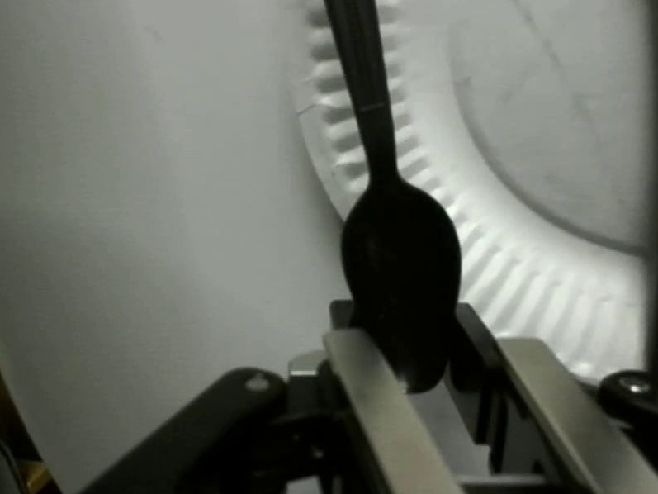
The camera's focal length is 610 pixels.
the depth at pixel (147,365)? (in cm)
I'd estimate 29.1 cm.
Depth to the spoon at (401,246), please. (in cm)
Roughly 15.2 cm.
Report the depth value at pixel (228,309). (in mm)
Somewhere near 259 mm.
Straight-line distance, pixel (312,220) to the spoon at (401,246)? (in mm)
Best guess: 77 mm.
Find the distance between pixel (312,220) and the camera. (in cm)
About 22.4 cm.
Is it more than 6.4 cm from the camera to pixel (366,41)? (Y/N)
Y
